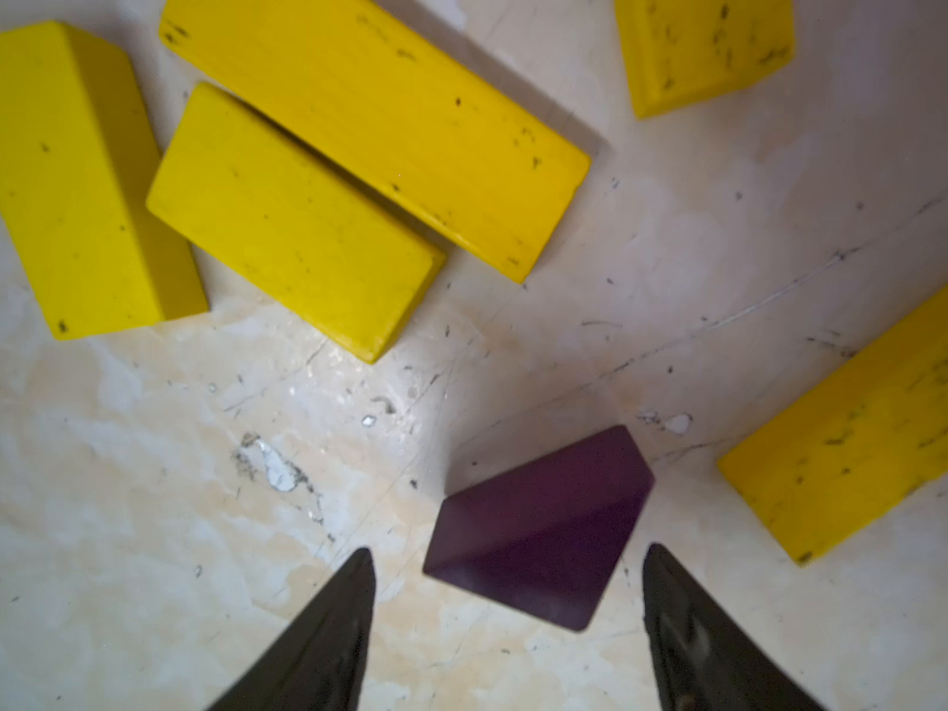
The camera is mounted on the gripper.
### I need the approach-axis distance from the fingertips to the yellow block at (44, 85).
About 1.6 inches.

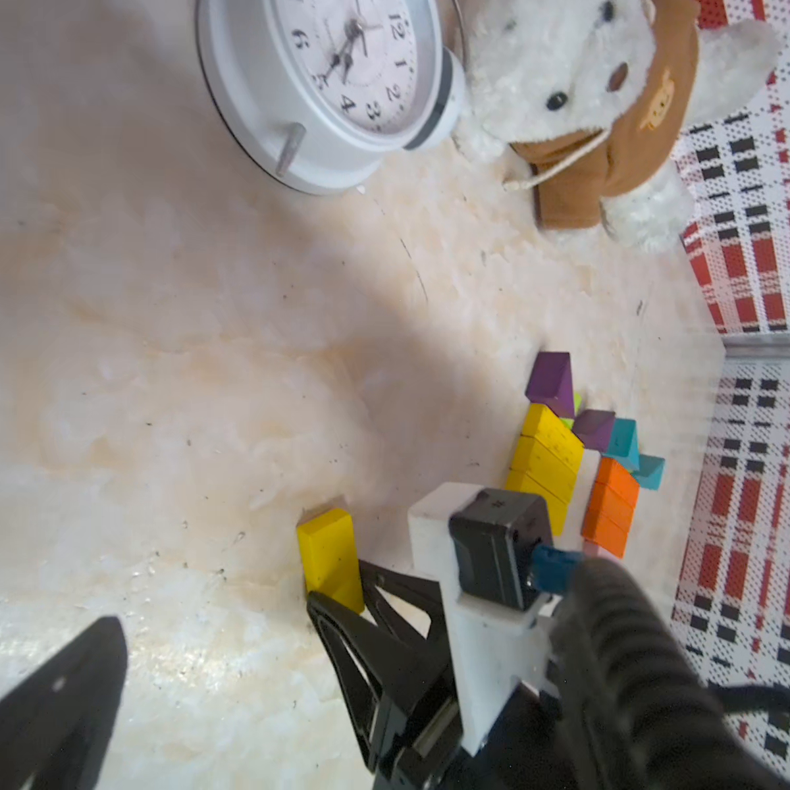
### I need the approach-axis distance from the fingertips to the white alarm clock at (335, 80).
About 6.9 inches.

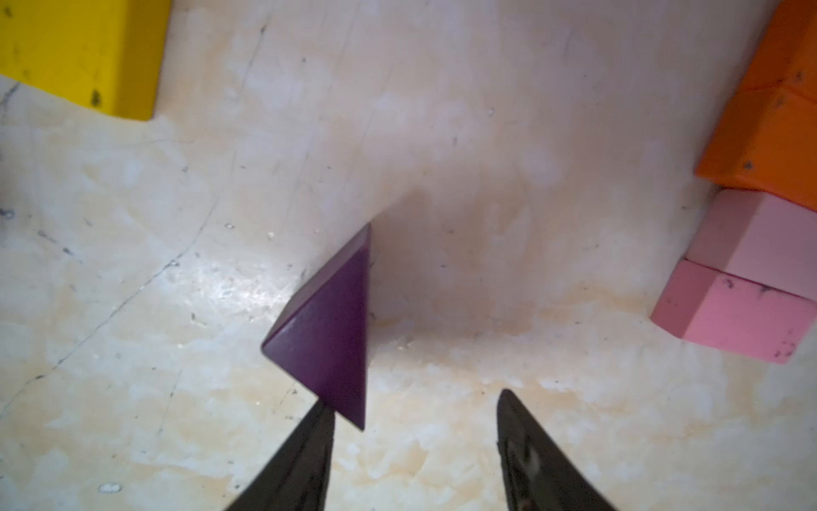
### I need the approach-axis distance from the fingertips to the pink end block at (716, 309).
About 1.3 inches.

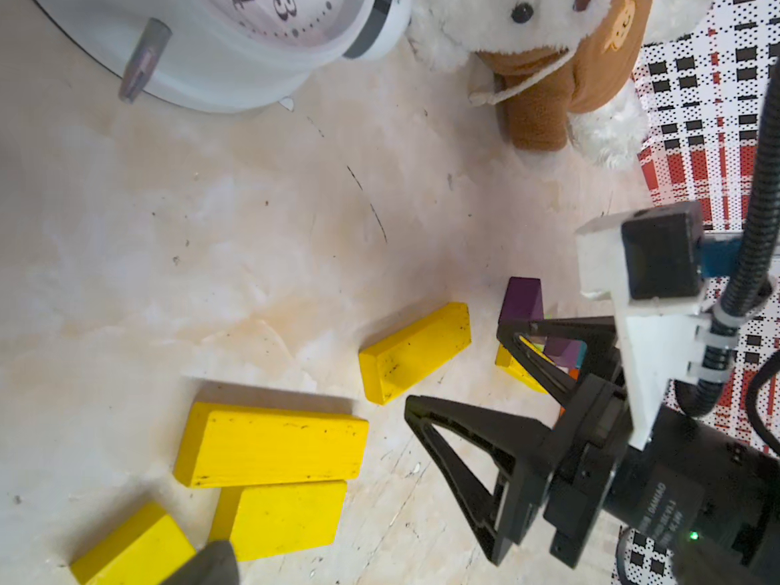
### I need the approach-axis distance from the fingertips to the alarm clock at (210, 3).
About 3.5 inches.

